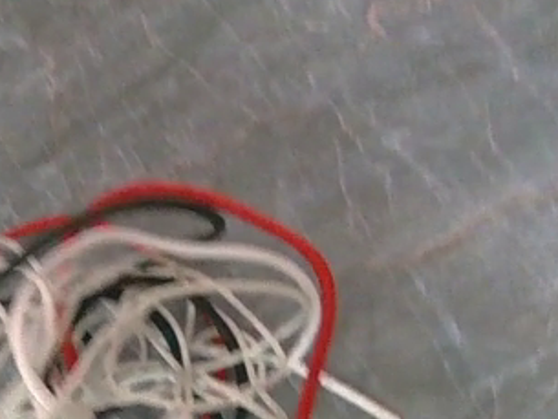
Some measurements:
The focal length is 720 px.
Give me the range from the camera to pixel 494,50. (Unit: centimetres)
Approx. 20.9 cm
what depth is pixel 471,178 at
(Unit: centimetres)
Approx. 20.2 cm
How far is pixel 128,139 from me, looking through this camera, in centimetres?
Approx. 23.0 cm
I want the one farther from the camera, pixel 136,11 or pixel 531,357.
Pixel 136,11
